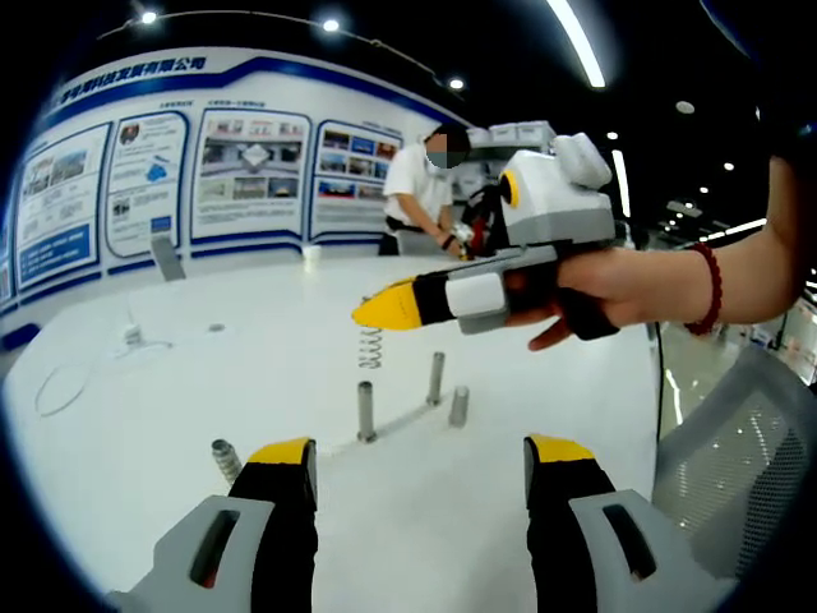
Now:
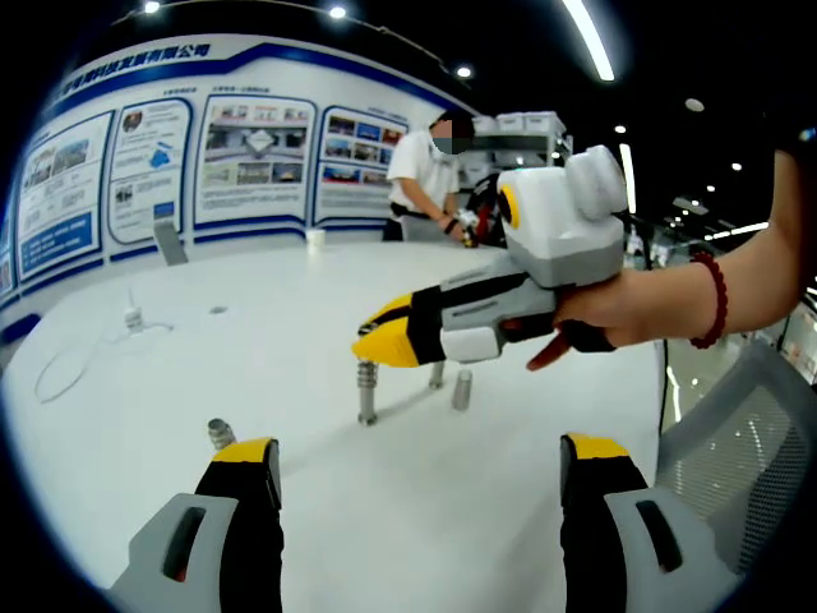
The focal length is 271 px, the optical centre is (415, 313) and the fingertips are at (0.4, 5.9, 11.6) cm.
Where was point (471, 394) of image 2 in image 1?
[468, 411]
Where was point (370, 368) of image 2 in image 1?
[369, 388]
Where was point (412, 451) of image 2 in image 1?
[411, 467]
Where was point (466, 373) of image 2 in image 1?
[463, 389]
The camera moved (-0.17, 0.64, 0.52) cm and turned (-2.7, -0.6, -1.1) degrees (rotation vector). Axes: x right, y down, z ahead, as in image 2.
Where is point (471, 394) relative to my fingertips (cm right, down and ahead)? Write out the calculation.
In image 1: (468, 411)
Lens distortion: small
Corrected for the turn = (468, 411) rotated by (2.7, 0.6, 1.1) degrees = (468, 398)
Disparity in y = 398 − 394 = 4 px, too small to triangulate
Depth by eye ≈ 26.6 cm
Right of the camera ≈ 5.7 cm
Down from the camera ≈ 8.4 cm
Offset = (right, down, depth) − fingertips = (5.7, 8.4, 26.6) − (0.4, 5.9, 11.6) = (5.3, 2.5, 15.0) cm
Would the fingertips close on that exact spot? no
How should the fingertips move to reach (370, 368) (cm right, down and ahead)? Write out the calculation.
In image 1: (369, 388)
Lens distortion: small
Corrected for the turn = (369, 388) rotated by (2.7, 0.6, 1.1) degrees = (371, 373)
Disparity in y = 373 − 368 = 5 px, too small to triangulate
Depth by eye ≈ 19.8 cm
Right of the camera = (x − centre x) × depth / focal length = (370 − 415) × 19.8 / 271 = -3.3 cm
Down from the camera = (y − centre y) × depth / focal length = (368 − 313) × 19.8 / 271 = 4.0 cm
Offset = (right, down, depth) − fingertips = (-3.3, 4.0, 19.8) − (0.4, 5.9, 11.6) = (-3.7, -1.9, 8.2) cm
Would the fingertips close on that exact spot? no
